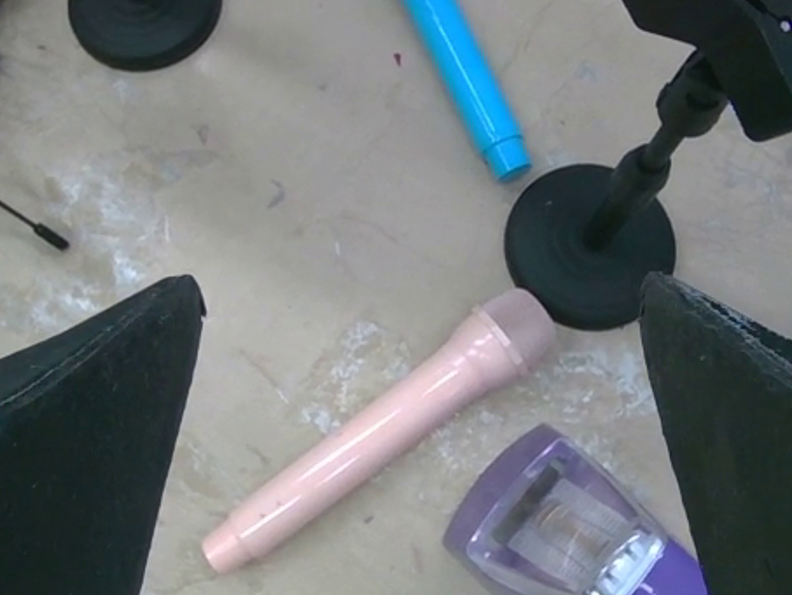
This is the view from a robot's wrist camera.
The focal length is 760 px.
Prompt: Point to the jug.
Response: Not visible.

